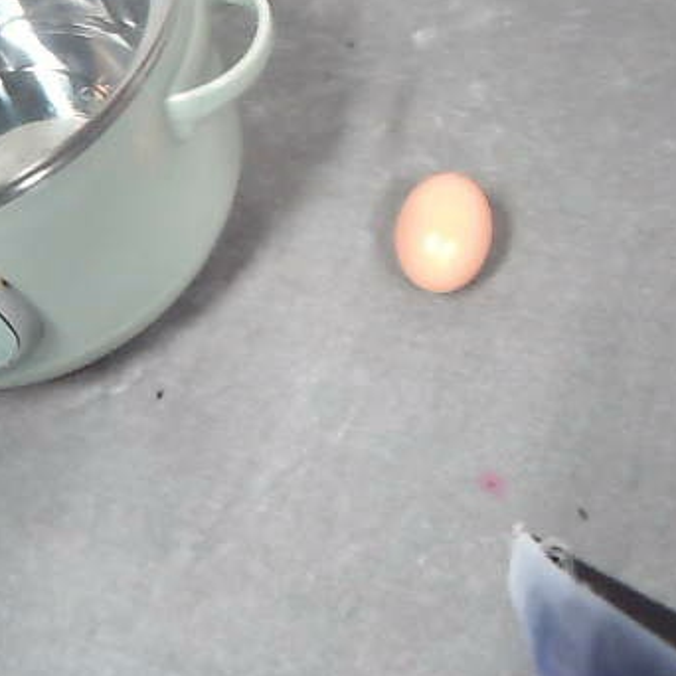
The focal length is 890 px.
- open gripper how much for the egg, in millimeters? A rough figure will do.
- 45 mm
- how far the pot at (4, 206) from the egg at (443, 232)
[millimeters] A rough figure will do.
- 191 mm
- Identify the one closer to the camera: the egg or the pot.
- the pot
